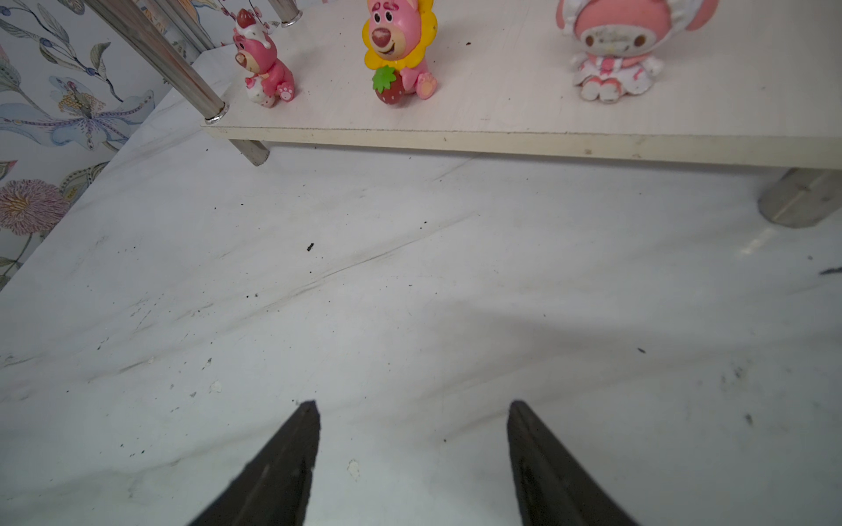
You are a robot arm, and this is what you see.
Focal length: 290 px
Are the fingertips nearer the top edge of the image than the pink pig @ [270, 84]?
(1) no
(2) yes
(1)
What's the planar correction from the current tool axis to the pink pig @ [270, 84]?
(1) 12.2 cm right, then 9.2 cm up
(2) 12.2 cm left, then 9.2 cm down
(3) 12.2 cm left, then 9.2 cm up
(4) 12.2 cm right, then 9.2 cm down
(3)
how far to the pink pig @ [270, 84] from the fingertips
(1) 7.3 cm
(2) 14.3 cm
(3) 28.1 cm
(3)
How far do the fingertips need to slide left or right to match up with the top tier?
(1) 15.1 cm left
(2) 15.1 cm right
(2)
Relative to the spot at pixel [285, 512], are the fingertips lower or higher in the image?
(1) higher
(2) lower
(1)
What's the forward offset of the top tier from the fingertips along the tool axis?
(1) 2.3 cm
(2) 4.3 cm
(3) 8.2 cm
(3)
